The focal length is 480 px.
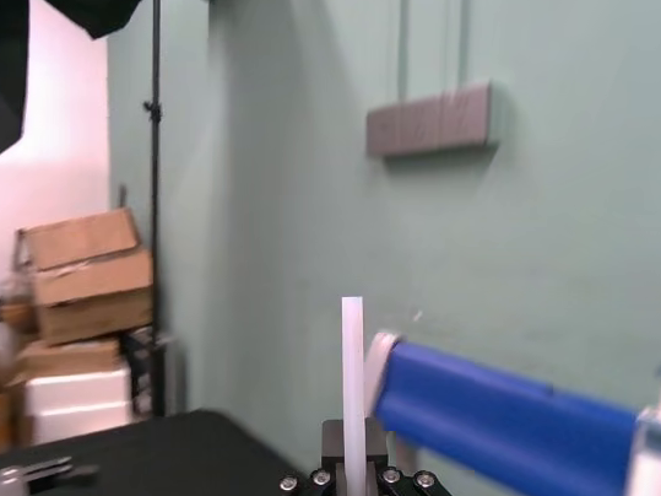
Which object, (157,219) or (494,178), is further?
(157,219)

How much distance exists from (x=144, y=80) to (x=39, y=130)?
72.2cm

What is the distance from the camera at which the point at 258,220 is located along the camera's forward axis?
4.331 feet

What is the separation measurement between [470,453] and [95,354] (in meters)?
1.69

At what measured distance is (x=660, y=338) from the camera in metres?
0.58

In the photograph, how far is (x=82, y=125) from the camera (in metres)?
2.50

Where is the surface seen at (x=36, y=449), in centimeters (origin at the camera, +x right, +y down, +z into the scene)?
(-44.8, 30.7, 71.2)

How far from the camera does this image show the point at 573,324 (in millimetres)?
656

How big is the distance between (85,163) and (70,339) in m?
1.15

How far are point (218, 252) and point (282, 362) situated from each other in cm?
46.2

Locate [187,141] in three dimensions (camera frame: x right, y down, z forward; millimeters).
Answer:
(-505, -373, 1698)

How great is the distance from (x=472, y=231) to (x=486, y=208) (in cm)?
4.3

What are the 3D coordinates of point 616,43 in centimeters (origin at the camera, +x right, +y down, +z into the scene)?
(35.8, -25.6, 61.3)

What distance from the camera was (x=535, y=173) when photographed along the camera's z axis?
0.70 metres

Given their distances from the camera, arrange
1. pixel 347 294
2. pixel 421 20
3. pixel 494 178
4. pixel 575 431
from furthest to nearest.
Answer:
1. pixel 347 294
2. pixel 421 20
3. pixel 494 178
4. pixel 575 431

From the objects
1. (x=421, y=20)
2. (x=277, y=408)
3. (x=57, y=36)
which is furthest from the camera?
(x=57, y=36)

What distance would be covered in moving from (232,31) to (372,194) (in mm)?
783

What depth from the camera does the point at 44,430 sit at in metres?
1.59

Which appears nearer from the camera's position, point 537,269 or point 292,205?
point 537,269

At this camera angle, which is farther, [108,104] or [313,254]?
[108,104]

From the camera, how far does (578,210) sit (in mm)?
650

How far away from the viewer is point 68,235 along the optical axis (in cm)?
173.5

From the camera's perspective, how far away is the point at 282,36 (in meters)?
1.20
